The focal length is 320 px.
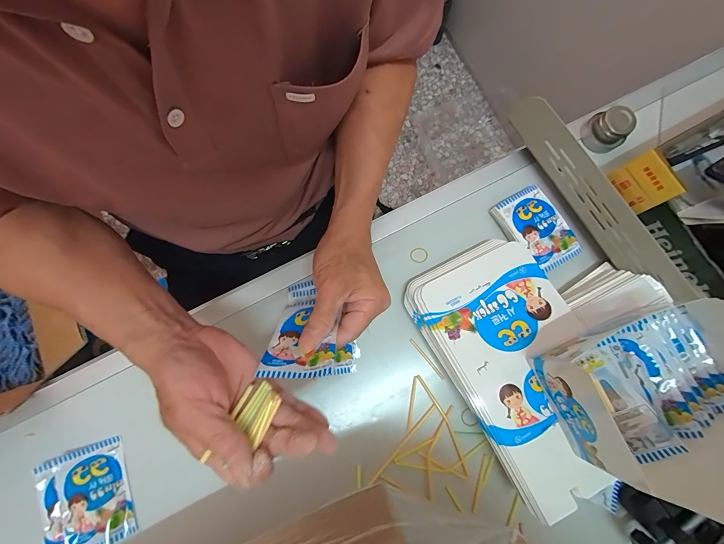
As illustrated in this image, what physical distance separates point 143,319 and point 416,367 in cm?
28.7

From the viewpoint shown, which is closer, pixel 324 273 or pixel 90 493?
pixel 324 273

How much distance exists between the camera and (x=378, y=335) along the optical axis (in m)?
0.404

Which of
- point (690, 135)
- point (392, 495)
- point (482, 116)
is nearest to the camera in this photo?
point (392, 495)

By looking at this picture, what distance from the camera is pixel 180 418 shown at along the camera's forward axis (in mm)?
222

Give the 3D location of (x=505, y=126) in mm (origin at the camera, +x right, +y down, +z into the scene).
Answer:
(502, -510, 1135)

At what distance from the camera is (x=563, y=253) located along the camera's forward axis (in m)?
0.400

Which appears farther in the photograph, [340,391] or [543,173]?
[543,173]

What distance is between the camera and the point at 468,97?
3.860ft

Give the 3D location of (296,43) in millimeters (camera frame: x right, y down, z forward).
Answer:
(-42, -145, 204)

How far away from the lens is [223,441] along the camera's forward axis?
22.1cm

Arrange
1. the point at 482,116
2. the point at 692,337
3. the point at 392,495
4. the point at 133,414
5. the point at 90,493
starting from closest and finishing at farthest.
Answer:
the point at 392,495 → the point at 692,337 → the point at 90,493 → the point at 133,414 → the point at 482,116

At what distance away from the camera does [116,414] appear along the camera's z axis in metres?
0.767

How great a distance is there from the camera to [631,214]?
0.352 metres

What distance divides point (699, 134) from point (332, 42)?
1.731 feet

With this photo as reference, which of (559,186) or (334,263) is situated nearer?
(334,263)

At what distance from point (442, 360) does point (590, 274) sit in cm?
24.6

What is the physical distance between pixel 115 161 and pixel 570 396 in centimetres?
39.9

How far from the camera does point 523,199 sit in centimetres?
41.0

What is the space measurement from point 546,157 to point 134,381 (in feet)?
3.240

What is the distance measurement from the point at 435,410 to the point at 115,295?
34.7cm

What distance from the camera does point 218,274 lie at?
18.70 inches

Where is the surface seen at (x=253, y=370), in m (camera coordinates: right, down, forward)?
(-0.095, 0.086, 0.278)
